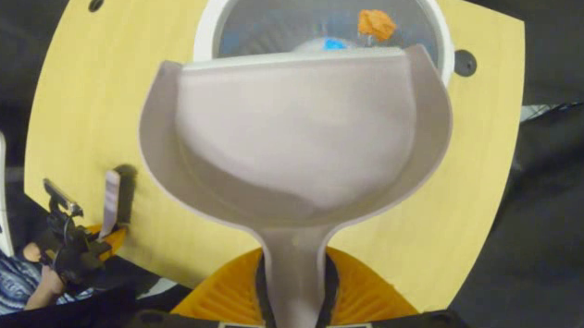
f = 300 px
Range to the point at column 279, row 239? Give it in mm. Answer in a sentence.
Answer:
Judging by eye, the point at column 279, row 239 is 132 mm from the camera.
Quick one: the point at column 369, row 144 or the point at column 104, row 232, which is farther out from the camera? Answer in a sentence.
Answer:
When the point at column 104, row 232 and the point at column 369, row 144 are compared by camera distance, the farther is the point at column 104, row 232.
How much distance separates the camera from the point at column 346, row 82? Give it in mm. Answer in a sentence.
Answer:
The point at column 346, row 82 has a depth from the camera of 176 mm.
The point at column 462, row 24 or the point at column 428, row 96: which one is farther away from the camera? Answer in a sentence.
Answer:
Measured from the camera, the farther of the point at column 462, row 24 and the point at column 428, row 96 is the point at column 462, row 24.
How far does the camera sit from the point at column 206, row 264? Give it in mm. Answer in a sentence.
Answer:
Along the camera's viewing axis, the point at column 206, row 264 is 516 mm out.
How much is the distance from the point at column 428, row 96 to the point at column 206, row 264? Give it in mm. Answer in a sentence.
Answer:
Measured point to point, the point at column 428, row 96 and the point at column 206, row 264 are 505 mm apart.
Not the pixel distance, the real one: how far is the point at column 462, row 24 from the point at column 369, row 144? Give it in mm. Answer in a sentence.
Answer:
The point at column 462, row 24 and the point at column 369, row 144 are 454 mm apart.
